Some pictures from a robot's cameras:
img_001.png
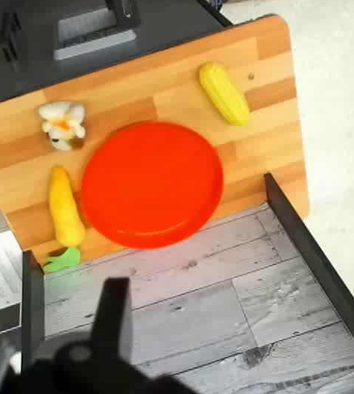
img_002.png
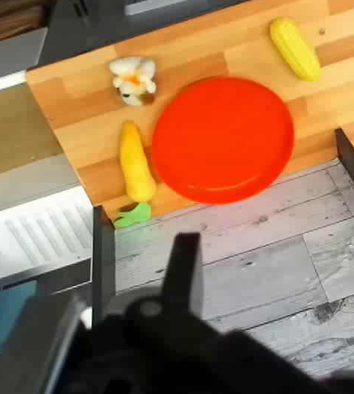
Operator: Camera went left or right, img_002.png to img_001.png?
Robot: Right.
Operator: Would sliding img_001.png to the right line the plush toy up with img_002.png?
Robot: Yes.
